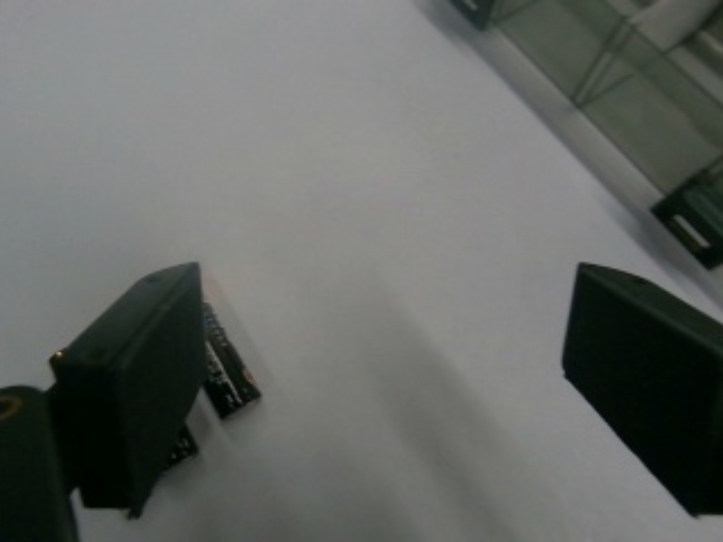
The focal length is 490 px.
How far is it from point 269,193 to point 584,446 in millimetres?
131

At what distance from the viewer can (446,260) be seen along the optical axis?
0.169 meters

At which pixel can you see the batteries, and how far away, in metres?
[229, 366], 0.153 metres

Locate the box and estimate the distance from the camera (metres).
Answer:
(719, 213), 0.146 metres

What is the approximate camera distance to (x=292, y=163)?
0.590ft

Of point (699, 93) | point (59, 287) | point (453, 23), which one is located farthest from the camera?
point (453, 23)

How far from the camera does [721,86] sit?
187mm

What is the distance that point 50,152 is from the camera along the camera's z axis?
0.181m

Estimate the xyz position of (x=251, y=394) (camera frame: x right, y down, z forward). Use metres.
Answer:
(-0.034, 0.038, 0.151)

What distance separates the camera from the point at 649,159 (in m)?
0.170

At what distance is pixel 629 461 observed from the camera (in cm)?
14.9

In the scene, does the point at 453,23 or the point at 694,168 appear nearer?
the point at 694,168

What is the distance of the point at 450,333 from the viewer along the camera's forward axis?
0.161m

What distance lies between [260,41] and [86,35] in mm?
74

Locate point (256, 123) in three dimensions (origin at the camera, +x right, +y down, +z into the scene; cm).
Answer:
(-4.0, -5.6, 18.5)

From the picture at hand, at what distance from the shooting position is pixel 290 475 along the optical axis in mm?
147

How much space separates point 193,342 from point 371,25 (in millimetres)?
161

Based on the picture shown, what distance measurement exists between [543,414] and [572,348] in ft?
0.209

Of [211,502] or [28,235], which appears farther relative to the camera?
[28,235]
